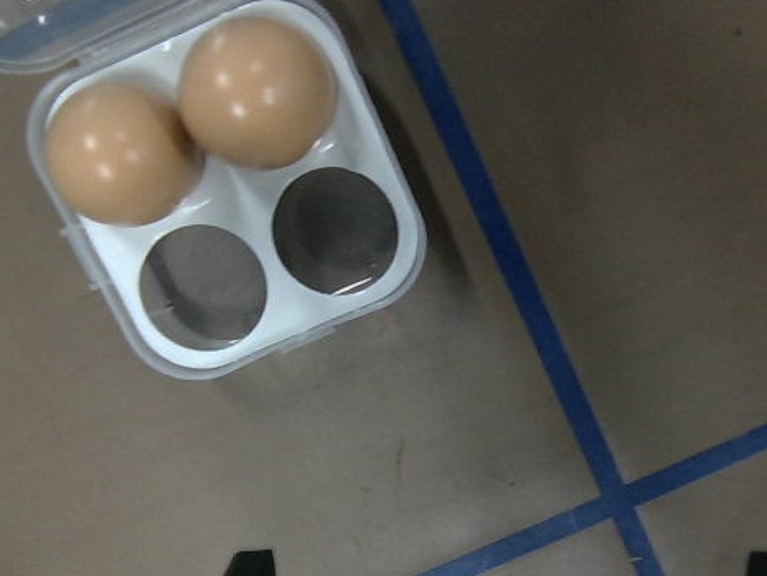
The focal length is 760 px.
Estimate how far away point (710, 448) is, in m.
0.292
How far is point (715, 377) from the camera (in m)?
0.286
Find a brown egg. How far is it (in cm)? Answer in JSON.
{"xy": [258, 89], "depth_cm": 21.1}
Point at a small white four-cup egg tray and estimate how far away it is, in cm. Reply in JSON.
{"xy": [233, 198], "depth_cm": 24.5}
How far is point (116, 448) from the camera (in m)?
0.289
